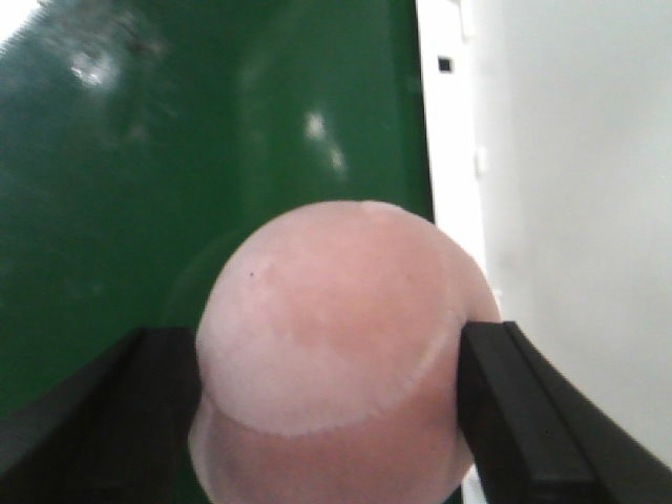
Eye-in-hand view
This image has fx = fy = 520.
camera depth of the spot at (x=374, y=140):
0.195 m
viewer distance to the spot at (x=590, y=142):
0.159 m
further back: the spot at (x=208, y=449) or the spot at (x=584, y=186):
the spot at (x=584, y=186)
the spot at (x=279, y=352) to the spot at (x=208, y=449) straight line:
0.025 m
